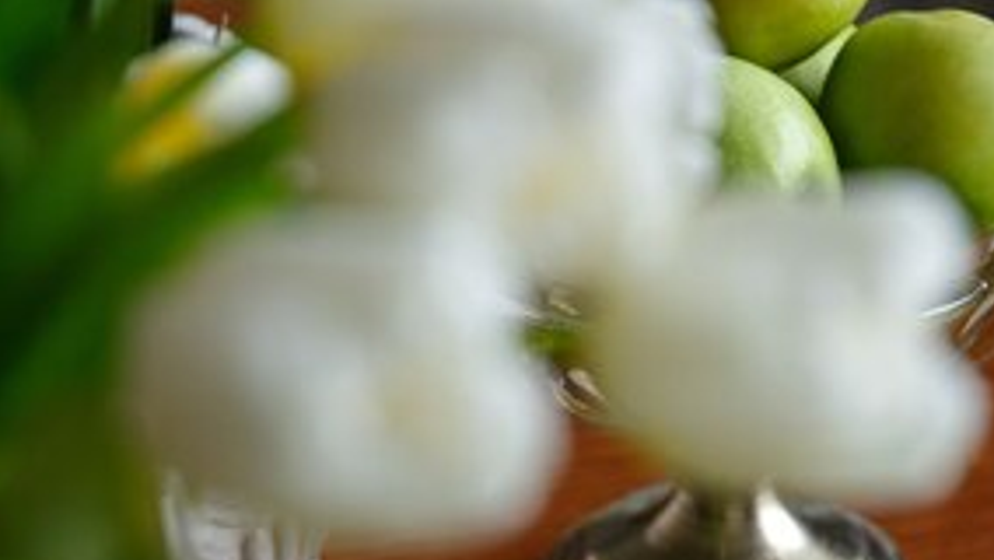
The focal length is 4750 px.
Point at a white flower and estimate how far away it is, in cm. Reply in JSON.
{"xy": [348, 379], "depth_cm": 67.7}
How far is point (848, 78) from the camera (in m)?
1.237
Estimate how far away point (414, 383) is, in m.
0.683
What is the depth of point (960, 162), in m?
1.216
